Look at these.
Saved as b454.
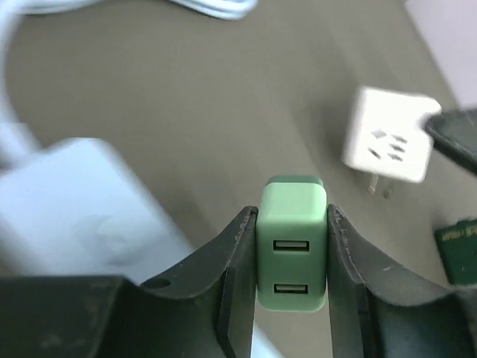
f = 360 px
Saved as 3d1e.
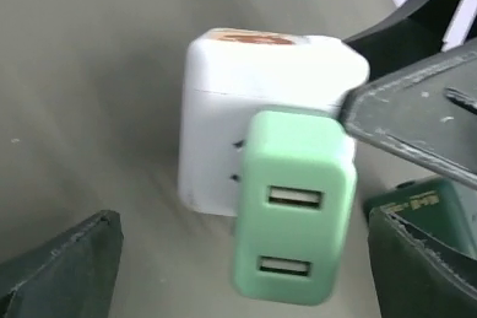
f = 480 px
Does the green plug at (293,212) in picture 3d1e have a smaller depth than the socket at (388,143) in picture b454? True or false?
true
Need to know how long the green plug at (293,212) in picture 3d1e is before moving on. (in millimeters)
53
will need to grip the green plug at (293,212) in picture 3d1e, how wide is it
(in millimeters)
29
